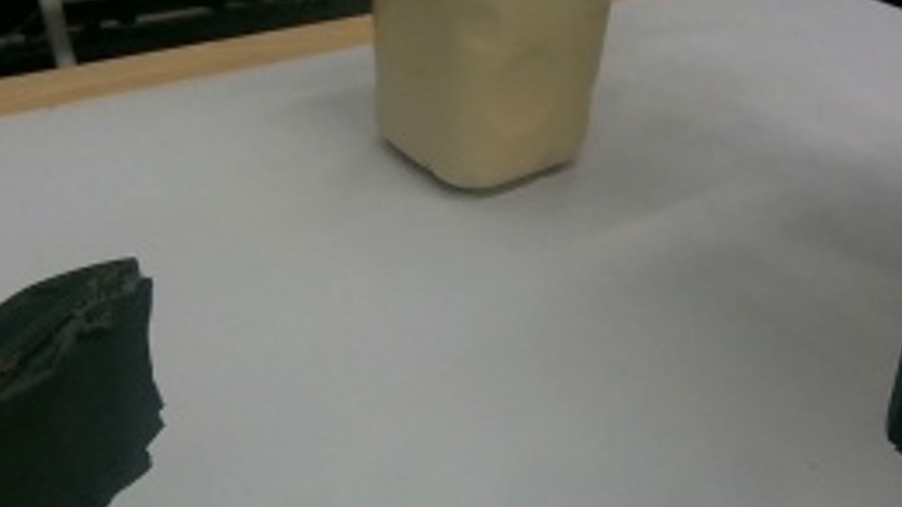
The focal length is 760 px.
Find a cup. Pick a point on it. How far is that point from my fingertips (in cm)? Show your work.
Where the fingertips would meet: at (515, 314), depth ≈ 11.4 cm
Cup: at (490, 1), depth ≈ 28.2 cm
Ahead = object depth − fingertip depth = 28.2 − 11.4 = 16.8 cm
Right of the fingertips ≈ 0.5 cm
Down from the fingertips ≈ -10.6 cm
Total distance = √(ahead² + right² + down²) = √(16.8² + 0.5² + (-10.6)²) = 19.9 cm
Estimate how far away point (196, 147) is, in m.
0.361
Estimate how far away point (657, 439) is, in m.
0.233
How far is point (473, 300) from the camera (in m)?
0.281
